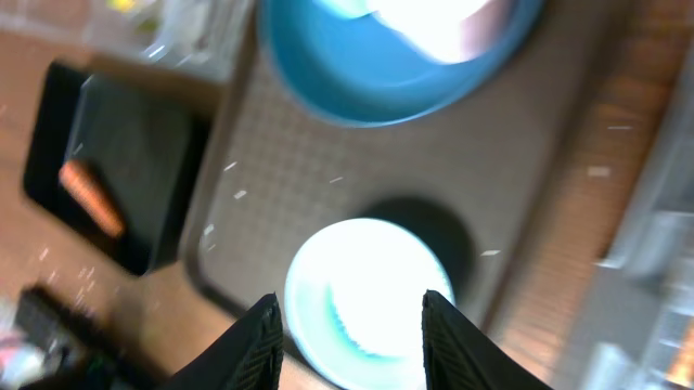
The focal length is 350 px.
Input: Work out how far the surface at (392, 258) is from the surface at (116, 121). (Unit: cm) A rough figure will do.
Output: Roughly 39 cm in a straight line.
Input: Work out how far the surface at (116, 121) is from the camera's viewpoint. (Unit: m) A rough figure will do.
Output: Maybe 0.44 m.
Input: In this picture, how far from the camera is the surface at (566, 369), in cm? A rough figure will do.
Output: I'd estimate 22 cm.
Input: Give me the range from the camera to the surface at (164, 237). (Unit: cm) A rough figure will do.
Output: Looks like 35 cm.
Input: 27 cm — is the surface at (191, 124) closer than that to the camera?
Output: No
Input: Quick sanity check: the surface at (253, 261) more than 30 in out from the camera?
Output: No
